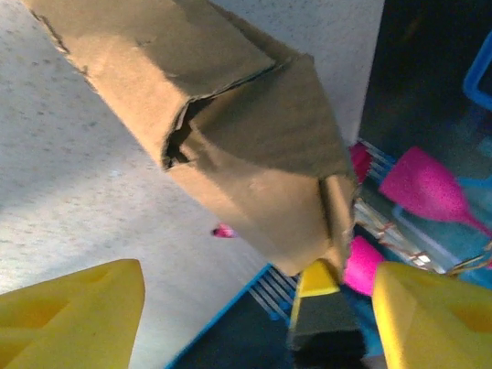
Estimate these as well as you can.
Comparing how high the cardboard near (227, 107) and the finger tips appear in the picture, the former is higher.
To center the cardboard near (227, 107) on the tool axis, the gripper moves 1 centimetre to the left and 3 centimetres up.
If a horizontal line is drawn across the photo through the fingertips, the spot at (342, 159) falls above it.
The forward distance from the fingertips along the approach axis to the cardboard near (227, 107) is 4 centimetres.
